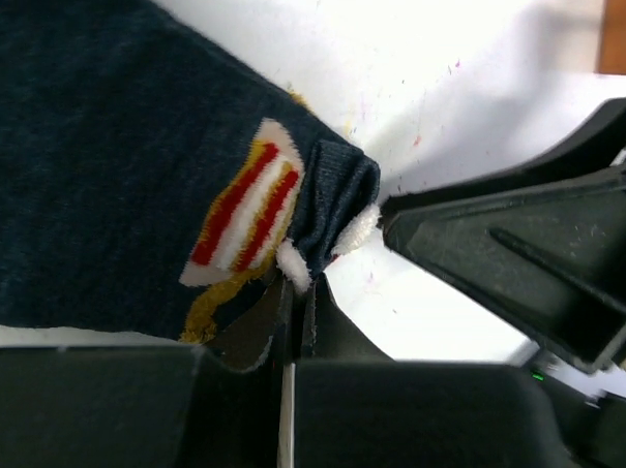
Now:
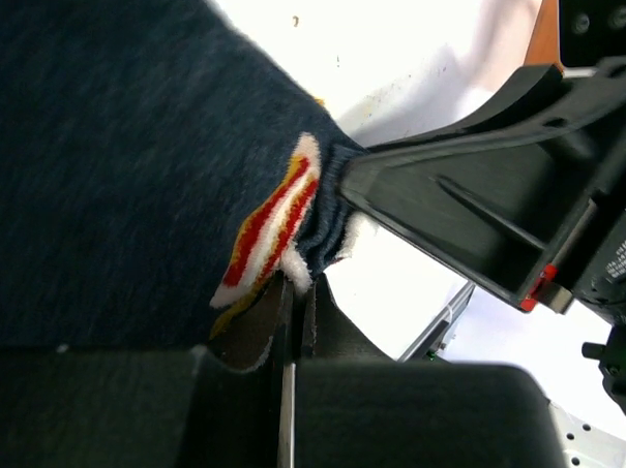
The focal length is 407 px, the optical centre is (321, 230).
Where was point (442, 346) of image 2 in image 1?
[560, 363]
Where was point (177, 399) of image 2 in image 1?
on the gripper
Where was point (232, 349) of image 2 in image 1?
on the gripper
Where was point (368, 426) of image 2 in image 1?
on the gripper
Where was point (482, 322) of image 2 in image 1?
hidden
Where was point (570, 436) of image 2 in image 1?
out of view
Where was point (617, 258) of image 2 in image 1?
out of view
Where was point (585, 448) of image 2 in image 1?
out of view
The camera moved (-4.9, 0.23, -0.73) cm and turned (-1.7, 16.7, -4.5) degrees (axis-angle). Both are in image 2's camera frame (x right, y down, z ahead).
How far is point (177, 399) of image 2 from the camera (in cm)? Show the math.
Same point in image 1: it moves with the camera, so can't triangulate
Estimated depth ≈ 3.2 cm
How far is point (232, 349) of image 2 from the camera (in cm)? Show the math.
Same point in image 1: it moves with the camera, so can't triangulate
Estimated depth ≈ 7.6 cm
